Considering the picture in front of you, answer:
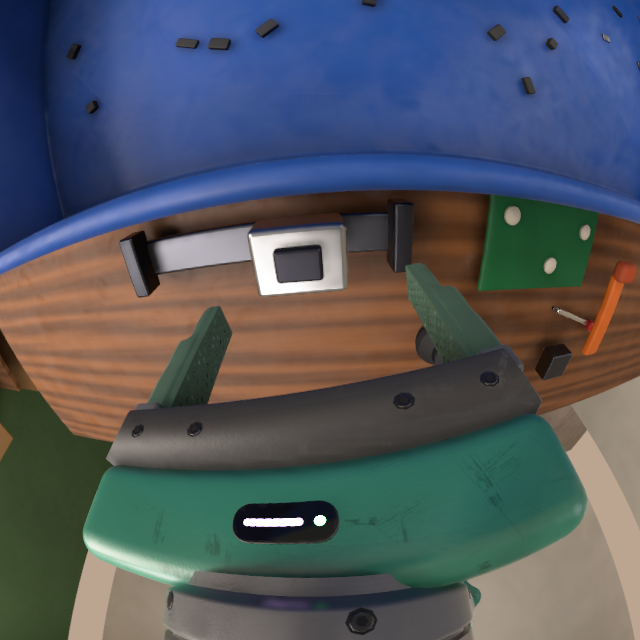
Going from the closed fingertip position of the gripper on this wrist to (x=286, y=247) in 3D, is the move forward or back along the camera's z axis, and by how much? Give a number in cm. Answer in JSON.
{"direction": "forward", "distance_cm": 4.7}

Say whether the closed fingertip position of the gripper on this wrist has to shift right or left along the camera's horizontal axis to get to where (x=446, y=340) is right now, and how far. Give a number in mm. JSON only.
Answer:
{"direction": "right", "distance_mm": 50}

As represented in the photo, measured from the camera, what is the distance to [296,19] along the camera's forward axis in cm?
15.1

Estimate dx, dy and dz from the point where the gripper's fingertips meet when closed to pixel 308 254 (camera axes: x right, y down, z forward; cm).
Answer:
(-0.4, -3.5, 4.2)

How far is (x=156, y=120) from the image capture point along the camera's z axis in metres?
0.195

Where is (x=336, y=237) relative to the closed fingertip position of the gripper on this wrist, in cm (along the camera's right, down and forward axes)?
(1.5, -4.8, 4.4)

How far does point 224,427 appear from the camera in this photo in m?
0.062

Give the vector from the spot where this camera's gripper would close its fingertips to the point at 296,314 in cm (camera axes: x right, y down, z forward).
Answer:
(-2.4, 0.4, 18.2)

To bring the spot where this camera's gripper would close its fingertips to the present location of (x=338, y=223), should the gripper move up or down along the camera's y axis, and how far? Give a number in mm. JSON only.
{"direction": "up", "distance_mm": 57}

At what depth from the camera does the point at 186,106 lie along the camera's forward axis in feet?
0.630

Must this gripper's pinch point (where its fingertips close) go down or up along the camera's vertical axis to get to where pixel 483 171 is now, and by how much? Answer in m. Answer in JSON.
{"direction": "up", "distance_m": 0.054}

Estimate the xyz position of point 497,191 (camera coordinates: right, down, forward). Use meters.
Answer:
(0.081, -0.059, 0.104)

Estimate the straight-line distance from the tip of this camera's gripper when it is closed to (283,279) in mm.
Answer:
60

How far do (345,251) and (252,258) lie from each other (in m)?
0.068

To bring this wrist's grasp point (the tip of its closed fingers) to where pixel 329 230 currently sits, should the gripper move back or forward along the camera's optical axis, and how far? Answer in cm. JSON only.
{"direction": "forward", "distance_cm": 4.1}

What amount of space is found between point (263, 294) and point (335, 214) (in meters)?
0.084

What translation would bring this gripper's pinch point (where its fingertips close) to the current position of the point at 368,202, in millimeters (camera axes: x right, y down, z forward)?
(52, -106, 113)

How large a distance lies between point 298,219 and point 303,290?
0.180 ft

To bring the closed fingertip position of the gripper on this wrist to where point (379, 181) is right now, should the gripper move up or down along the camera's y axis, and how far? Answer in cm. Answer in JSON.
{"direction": "up", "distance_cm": 4.5}

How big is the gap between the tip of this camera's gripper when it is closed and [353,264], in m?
0.163
